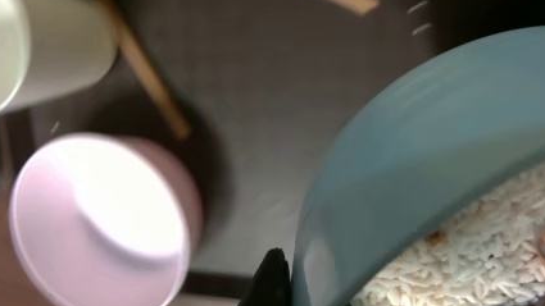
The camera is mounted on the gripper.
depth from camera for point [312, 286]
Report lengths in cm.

about 7.4 cm

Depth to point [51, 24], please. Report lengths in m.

about 0.213 m

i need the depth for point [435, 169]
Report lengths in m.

about 0.066 m

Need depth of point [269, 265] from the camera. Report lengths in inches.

about 3.3 in

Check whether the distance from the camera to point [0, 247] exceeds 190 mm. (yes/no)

yes

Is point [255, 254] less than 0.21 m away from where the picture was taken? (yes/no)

no

